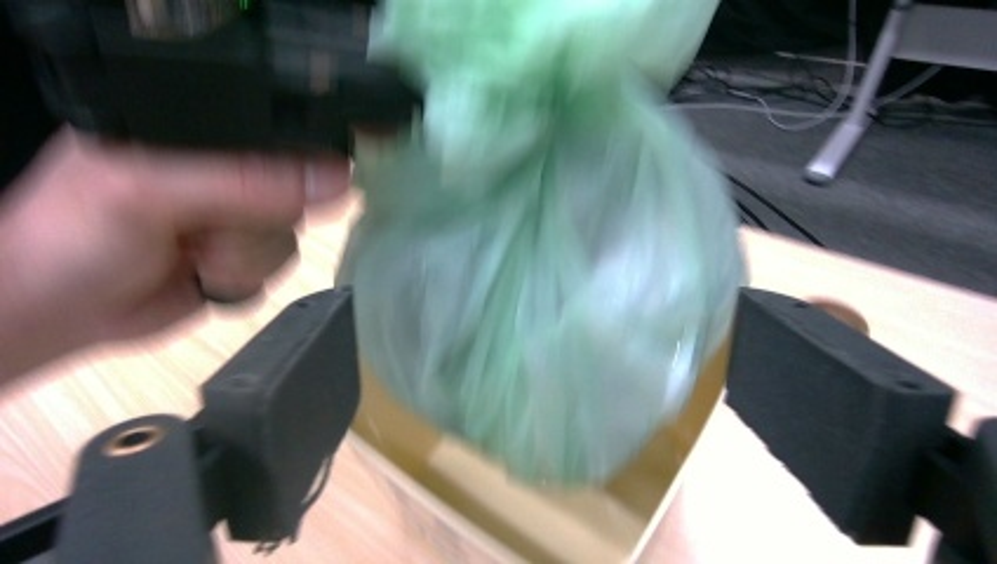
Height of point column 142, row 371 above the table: 0 millimeters
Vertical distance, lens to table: 321 millimeters
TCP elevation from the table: 238 millimeters
